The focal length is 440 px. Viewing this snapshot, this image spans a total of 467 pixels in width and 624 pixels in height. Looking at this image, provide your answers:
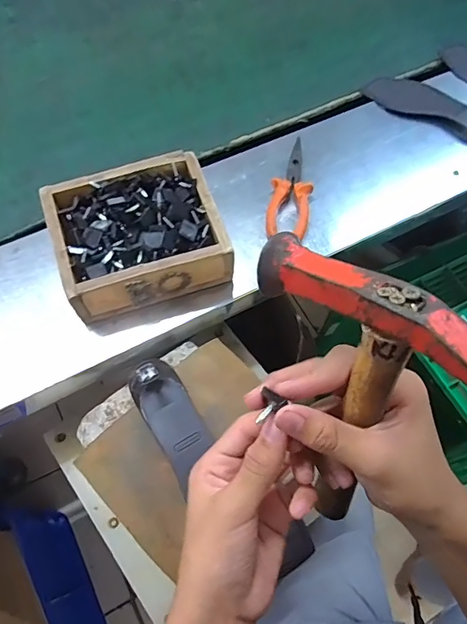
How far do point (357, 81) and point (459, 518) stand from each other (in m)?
0.684

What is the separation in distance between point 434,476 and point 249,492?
10.8 cm

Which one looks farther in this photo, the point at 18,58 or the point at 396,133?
the point at 18,58

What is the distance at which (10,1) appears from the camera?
773 millimetres

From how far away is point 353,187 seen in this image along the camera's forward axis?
60.0 centimetres

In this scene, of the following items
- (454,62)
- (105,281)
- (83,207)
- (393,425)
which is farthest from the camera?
(454,62)

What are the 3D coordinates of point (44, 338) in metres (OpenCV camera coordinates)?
(-0.214, 0.033, 0.500)

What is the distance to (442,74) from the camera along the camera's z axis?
27.82 inches

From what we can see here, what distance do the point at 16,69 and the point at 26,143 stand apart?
164 mm

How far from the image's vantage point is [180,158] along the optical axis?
530 mm

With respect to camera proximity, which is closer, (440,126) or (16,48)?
(440,126)

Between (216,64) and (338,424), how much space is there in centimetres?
65.2

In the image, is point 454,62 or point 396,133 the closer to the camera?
point 396,133

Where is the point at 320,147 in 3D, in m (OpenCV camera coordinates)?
(0.121, -0.224, 0.629)

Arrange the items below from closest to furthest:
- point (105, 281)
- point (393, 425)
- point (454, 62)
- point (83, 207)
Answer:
point (393, 425) → point (105, 281) → point (83, 207) → point (454, 62)

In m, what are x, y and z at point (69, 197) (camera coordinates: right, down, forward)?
(-0.186, -0.127, 0.516)

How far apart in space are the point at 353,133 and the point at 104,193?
36.9cm

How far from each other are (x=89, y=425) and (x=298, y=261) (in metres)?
0.282

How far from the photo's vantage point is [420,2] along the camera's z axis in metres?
0.821

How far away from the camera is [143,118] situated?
0.666 m

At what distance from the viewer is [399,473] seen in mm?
238

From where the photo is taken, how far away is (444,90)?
2.252ft

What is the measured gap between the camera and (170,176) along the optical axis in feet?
1.702
